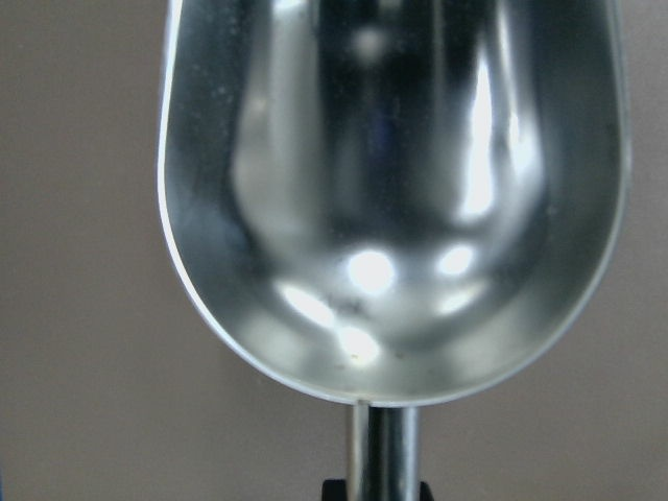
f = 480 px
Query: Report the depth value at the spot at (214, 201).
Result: 0.134 m
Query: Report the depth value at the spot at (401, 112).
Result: 0.134 m
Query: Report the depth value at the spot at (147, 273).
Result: 0.193 m
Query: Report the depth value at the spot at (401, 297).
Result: 0.130 m
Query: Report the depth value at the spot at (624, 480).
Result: 0.208 m
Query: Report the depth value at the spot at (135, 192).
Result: 0.187 m
